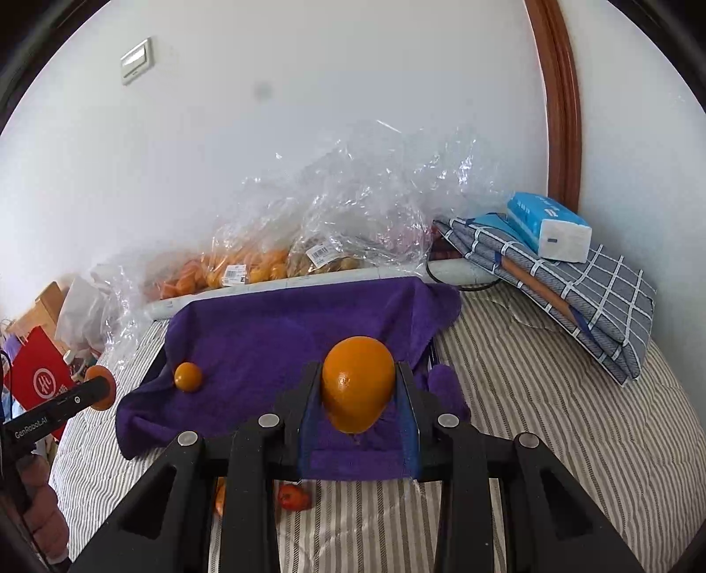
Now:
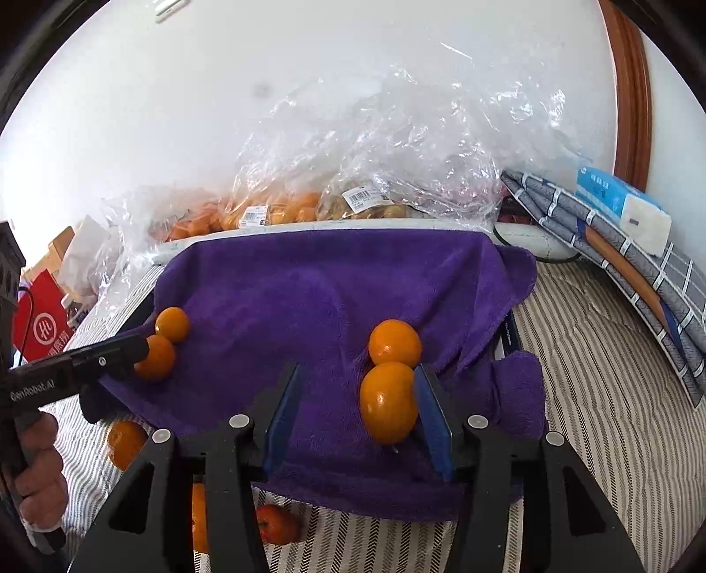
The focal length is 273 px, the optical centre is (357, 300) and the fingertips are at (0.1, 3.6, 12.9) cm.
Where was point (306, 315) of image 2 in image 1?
[291, 353]
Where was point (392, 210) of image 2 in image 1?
[346, 262]
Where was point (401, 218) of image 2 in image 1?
[354, 269]
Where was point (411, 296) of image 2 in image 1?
[366, 330]
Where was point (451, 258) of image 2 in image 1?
[393, 299]
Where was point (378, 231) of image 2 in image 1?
[337, 284]
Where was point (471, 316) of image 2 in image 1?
[408, 341]
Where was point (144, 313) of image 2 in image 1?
[158, 365]
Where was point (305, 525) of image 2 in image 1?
[313, 496]
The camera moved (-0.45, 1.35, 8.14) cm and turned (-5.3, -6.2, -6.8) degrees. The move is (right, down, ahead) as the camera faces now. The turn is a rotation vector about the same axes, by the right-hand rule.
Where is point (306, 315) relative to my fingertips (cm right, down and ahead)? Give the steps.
Same point in image 1: (291, 353)
Lens distortion: too large to triangulate
Depth by eye ~ 21.2 cm
Right of the camera = (x - centre x) * depth / focal length = (306 - 357) * 21.2 / 273 = -4.0 cm
Down from the camera = (y - centre y) * depth / focal length = (315 - 300) * 21.2 / 273 = 1.2 cm
Offset = (right, down, depth) - fingertips = (-4.0, 1.2, 21.2) - (0.1, 3.6, 12.9) = (-4.1, -2.4, 8.3) cm
Between the fingers? no
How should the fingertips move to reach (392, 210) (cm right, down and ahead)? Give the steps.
Same point in image 1: (346, 262)
Lens distortion: too large to triangulate
Depth by eye ~ 29.8 cm
Right of the camera ~ 3.9 cm
Down from the camera ~ -10.3 cm
Offset = (right, down, depth) - fingertips = (3.9, -10.3, 29.8) - (0.1, 3.6, 12.9) = (3.8, -13.9, 16.9) cm
Between the fingers? no
